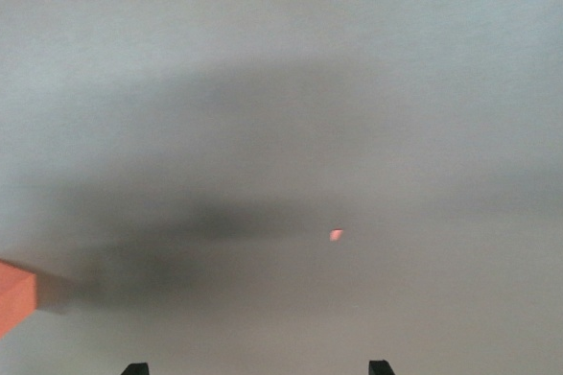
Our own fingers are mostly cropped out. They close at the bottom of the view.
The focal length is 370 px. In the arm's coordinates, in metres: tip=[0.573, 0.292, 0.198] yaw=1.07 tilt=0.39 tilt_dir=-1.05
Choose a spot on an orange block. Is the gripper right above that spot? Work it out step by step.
Orange block: pixel (6, 288)
Going straight down, the gripper lands at: (316, 202)
Offset right in the image ≈ -0.342 m
Offset up in the image ≈ -0.108 m
Image right, in the arm's axes = (cos(yaw), sin(yaw)) = (cos(1.07), sin(1.07)) = (0.480, 0.877)
Image up, in the arm's axes = (-sin(yaw), cos(yaw)) = (-0.877, 0.480)
Move = offset right · image right + offset up · image up = -0.342 · (0.480, 0.877) + (-0.108) · (-0.877, 0.480) = (-0.069, -0.352) m
New position = tip + move = (0.573, 0.292) + (-0.069, -0.352) = (0.504, -0.060) m
Distance to move = √((-0.069)² + (-0.352)²) = 0.359 m
Lined up (within 0.02 m)? 0.359 ≥ 0.02, so no
